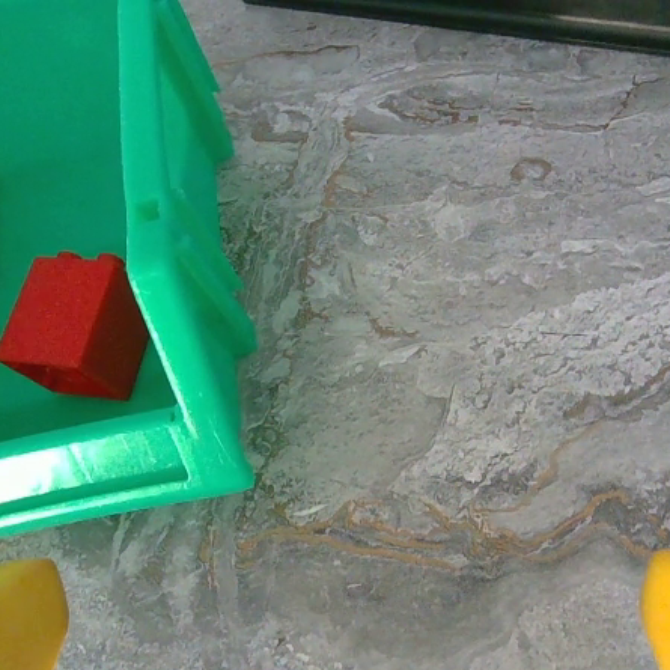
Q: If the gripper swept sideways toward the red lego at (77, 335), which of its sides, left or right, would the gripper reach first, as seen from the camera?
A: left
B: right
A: B
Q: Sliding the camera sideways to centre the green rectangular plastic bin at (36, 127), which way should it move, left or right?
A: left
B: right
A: A
